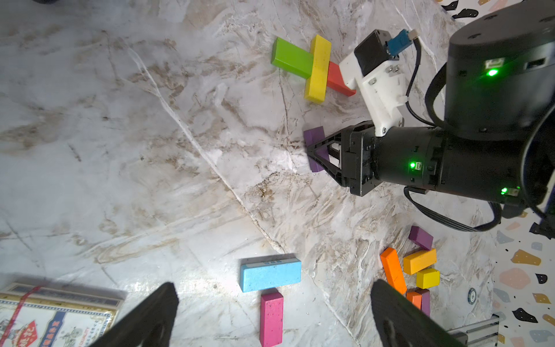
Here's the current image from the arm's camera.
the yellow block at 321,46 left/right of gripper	right
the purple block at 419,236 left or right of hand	right
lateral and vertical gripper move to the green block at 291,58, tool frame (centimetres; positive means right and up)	(2.5, 10.7)
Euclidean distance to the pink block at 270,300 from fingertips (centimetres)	19.1
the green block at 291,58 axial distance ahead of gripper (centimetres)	25.3
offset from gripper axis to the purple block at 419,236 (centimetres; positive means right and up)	(29.8, -18.8)
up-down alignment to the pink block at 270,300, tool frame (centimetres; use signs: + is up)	-16.3
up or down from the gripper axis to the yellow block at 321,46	up
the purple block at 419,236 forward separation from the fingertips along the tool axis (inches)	9.6
